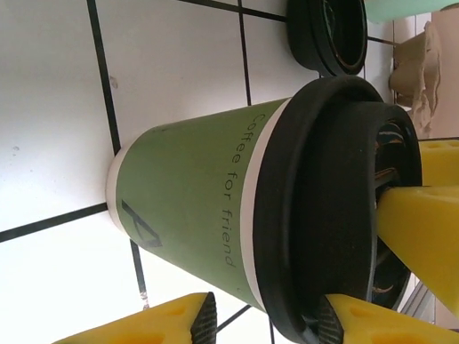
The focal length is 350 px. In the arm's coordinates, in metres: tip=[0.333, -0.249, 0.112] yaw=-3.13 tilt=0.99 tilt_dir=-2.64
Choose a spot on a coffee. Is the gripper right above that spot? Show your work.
Coffee: pixel (203, 202)
Going straight down, the gripper lands at: (268, 309)
Offset right in the picture ≈ -0.002 m
Offset up in the picture ≈ 0.027 m
Picture right, in the arm's axes = (cos(yaw), sin(yaw)) = (cos(-3.13), sin(-3.13)) = (-1.000, -0.012)
Picture up, in the arm's axes = (-sin(yaw), cos(yaw)) = (0.012, -1.000)
Move = offset right × picture right + offset up × picture up = -0.002 × (-1.000, -0.012) + 0.027 × (0.012, -1.000) = (0.002, -0.027) m
Target = tip + move = (0.333, -0.249) + (0.002, -0.027) = (0.335, -0.276) m
Distance to move = √(0.002² + (-0.027)²) = 0.027 m
Lined up (within 0.02 m)? 0.027 ≥ 0.02, so no
